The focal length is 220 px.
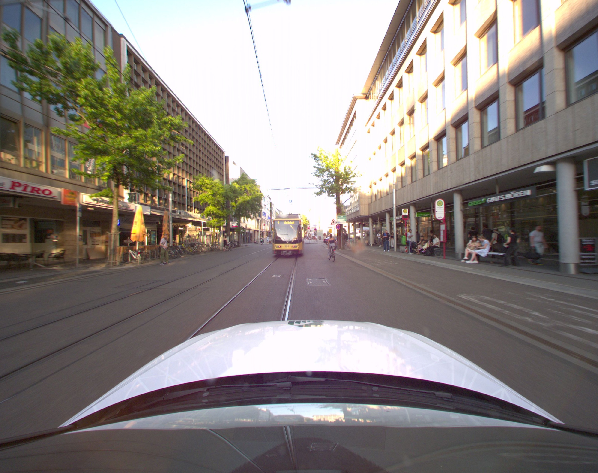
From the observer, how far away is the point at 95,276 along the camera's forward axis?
9.44 metres

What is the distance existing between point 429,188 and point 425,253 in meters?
4.28

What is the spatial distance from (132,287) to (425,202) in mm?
18670

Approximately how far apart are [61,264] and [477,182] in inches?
900

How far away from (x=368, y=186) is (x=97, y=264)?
2625cm

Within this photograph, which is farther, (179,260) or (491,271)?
(179,260)

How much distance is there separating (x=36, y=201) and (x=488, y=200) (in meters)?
21.0

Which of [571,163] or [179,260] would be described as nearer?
[571,163]

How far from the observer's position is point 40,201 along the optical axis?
10459 millimetres

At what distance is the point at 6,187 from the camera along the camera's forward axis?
8.72 metres

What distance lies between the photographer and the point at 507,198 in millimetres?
9586

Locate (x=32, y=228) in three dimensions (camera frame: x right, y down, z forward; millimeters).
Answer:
(-14809, -372, 12243)

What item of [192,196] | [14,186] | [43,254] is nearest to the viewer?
[14,186]

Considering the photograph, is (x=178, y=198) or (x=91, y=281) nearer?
(x=91, y=281)

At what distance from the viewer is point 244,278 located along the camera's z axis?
8579mm

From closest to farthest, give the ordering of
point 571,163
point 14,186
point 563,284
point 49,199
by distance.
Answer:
1. point 563,284
2. point 571,163
3. point 14,186
4. point 49,199

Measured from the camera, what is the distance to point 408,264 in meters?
11.5

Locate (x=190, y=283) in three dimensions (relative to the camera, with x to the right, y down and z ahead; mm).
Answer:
(-3971, 1690, 7870)

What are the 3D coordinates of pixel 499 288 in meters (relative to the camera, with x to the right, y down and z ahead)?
(5.38, 1.44, 6.14)

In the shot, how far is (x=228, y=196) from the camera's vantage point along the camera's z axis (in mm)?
24718

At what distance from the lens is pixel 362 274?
9.17 m

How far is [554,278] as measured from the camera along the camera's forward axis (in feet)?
21.2

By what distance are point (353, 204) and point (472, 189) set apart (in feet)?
66.6
